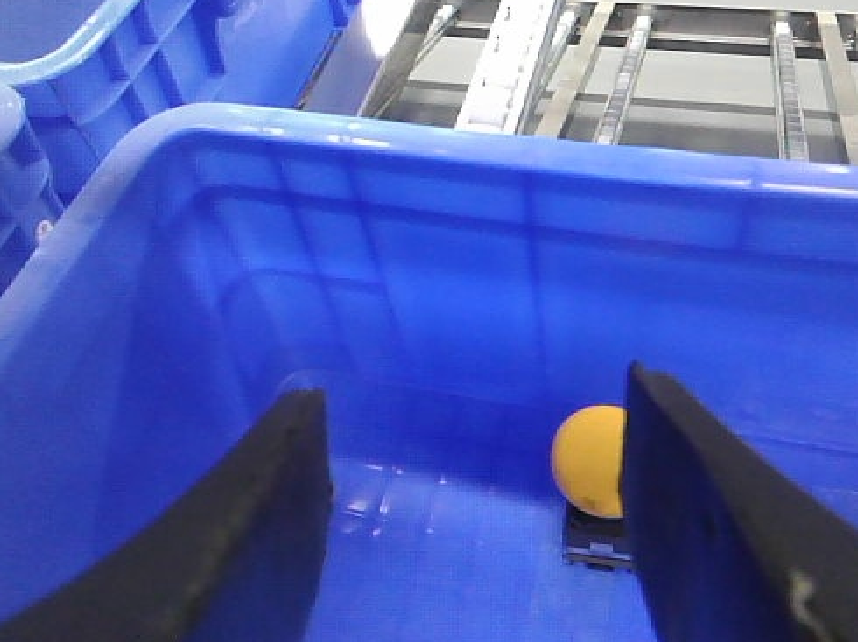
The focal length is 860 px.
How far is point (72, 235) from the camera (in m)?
0.272
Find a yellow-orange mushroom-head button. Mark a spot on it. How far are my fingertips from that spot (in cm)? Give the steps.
Where the fingertips would meet: at (473, 444), depth: about 11.7 cm
Yellow-orange mushroom-head button: at (589, 439), depth: about 28.9 cm
Forward = object depth - fingertip depth = 28.9 - 11.7 = 17.2 cm
Right of the fingertips: about 4.0 cm
Down from the fingertips: about 4.5 cm
Total distance = sqrt(forward^2 + right^2 + down^2) = sqrt(17.2^2 + 4.0^2 + 4.5^2) = 18.2 cm
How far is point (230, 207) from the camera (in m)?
0.324
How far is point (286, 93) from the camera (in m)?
0.521
